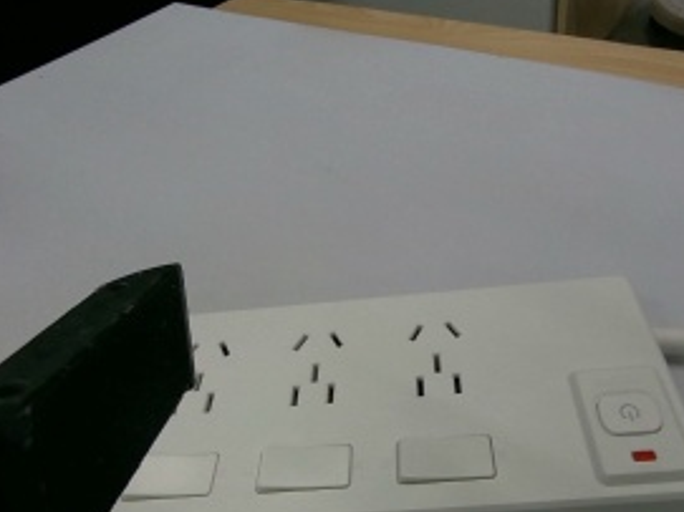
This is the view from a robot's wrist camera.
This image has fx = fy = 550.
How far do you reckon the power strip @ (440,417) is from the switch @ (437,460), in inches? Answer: Roughly 0.6 in
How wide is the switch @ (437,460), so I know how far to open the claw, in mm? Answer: Roughly 12 mm
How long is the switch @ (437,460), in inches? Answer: Roughly 1.1 in
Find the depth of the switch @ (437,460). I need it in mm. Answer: Roughly 166 mm
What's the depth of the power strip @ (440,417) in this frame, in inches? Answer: Roughly 7.0 in
